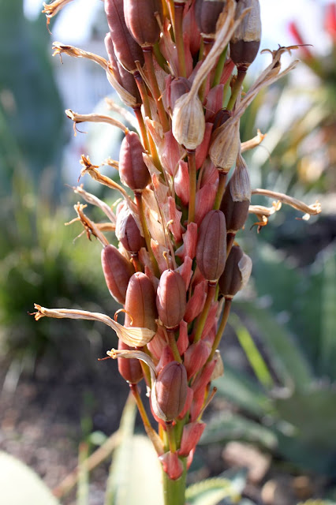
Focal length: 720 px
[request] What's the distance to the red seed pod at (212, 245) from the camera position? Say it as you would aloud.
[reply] ten inches
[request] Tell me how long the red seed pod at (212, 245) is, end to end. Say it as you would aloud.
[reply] one inch
